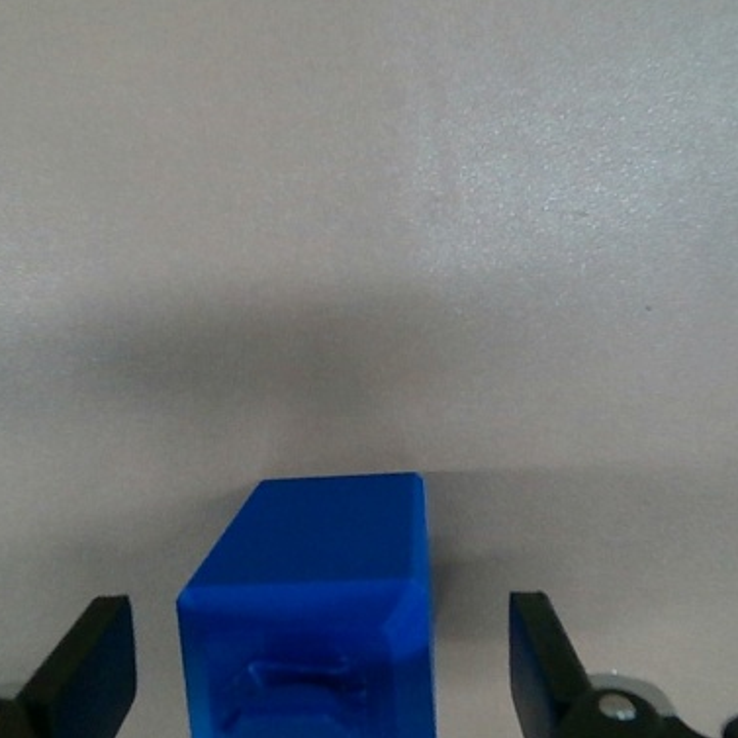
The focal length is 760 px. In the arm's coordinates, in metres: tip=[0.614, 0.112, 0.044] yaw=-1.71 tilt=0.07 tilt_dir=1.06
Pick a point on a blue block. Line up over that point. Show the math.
Blue block: at (316, 643)
Going straight down, the gripper lands at: (327, 598)
Offset right in the image ≈ 0.001 m
Offset up in the image ≈ 0.001 m
Image right, in the arm's axes = (cos(yaw), sin(yaw)) = (cos(-1.71), sin(-1.71)) = (-0.139, -0.990)
Image up, in the arm's axes = (-sin(yaw), cos(yaw)) = (0.990, -0.139)
Move = offset right × image right + offset up × image up = 0.001 × (-0.139, -0.990) + 0.001 × (0.990, -0.139) = (0.001, -0.001) m
New position = tip + move = (0.614, 0.112) + (0.001, -0.001) = (0.615, 0.111) m
Length of the move = √(0.001² + (-0.001)²) = 0.001 m
Lined up already (within 0.02 m)? 0.001 < 0.02, so yes
